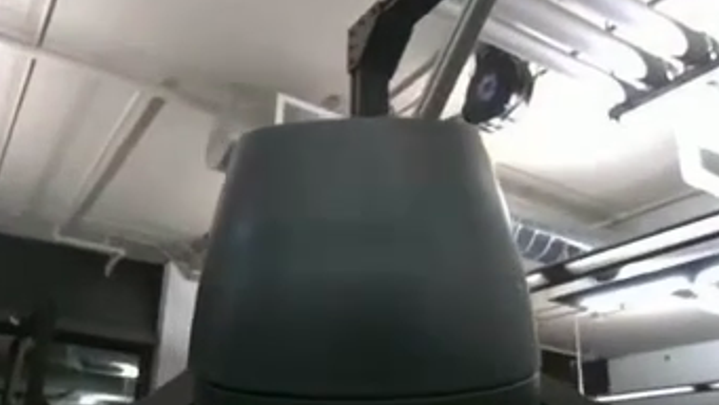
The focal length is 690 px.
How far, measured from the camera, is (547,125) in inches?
121.49

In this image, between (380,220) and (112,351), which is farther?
(112,351)

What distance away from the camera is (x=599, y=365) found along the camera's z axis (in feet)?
18.317

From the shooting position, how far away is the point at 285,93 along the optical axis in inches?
115.97

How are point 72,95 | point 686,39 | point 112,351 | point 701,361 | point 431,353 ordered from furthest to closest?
point 701,361 > point 112,351 > point 72,95 > point 686,39 > point 431,353

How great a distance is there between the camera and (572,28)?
2106 millimetres

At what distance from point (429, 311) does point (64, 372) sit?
493.1 centimetres

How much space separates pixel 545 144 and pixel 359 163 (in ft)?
10.757

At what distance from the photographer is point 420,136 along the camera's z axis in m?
0.088

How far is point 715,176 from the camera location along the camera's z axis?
303.1cm

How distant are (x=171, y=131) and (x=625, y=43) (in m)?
1.968

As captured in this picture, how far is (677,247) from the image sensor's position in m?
2.780

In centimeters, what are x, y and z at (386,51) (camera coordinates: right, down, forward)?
(2.7, -16.1, 76.0)

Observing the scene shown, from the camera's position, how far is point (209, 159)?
3.265m

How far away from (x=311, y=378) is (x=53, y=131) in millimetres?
3436

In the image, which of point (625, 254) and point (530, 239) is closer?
point (625, 254)

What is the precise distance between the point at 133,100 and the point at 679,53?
6.817 feet

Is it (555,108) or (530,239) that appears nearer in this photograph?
(555,108)

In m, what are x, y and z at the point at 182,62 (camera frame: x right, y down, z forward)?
(-0.699, -0.546, 2.685)

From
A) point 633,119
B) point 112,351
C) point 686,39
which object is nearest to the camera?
point 686,39

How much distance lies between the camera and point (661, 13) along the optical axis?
2076 millimetres

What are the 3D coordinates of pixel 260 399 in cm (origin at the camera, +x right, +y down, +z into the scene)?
(-1.1, 2.2, 7.5)

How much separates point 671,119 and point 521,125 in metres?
0.606
